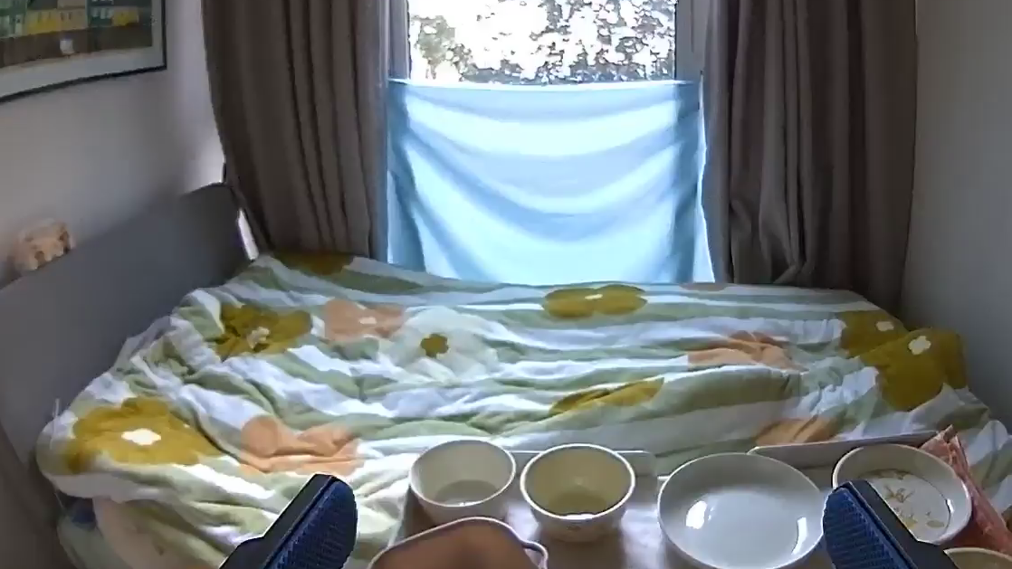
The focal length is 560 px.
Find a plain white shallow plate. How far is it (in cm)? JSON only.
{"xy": [735, 514], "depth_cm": 62.6}
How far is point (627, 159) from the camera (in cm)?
173.2
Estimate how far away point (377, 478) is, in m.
0.917
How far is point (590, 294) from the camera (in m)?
1.645
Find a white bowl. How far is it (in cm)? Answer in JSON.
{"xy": [579, 486], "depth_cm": 64.9}
